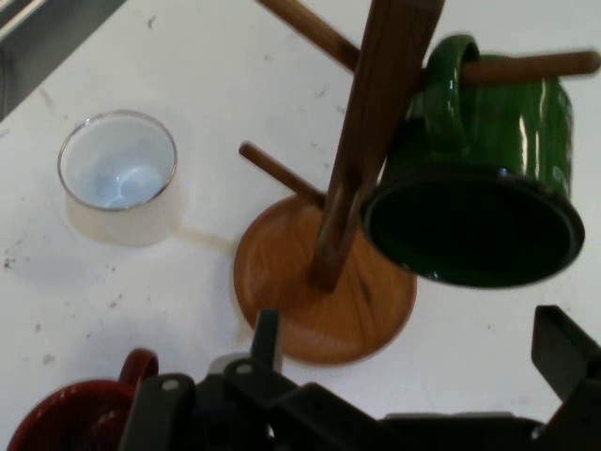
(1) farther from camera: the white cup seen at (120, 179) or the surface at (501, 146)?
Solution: The white cup seen at (120, 179) is further.
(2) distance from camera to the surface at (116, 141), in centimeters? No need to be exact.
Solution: The depth is 47 cm.
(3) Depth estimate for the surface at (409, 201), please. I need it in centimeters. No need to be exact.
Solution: Close to 27 cm.
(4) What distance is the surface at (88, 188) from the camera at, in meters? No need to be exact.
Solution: The depth is 0.47 m.
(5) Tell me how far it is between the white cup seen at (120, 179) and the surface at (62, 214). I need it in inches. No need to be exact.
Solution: Estimated: 2 in.
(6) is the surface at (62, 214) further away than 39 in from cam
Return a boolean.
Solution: False
